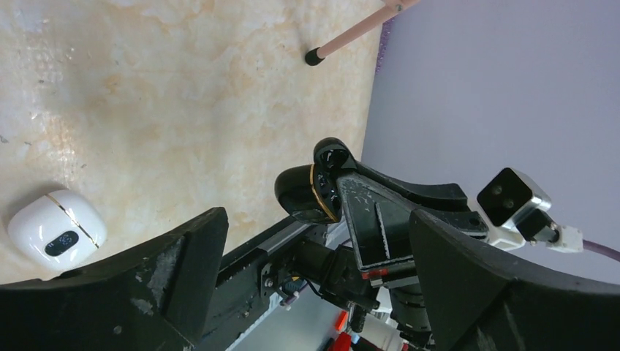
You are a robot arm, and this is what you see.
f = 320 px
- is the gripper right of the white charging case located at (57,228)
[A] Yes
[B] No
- A
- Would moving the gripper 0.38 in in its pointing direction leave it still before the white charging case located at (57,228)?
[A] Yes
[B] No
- A
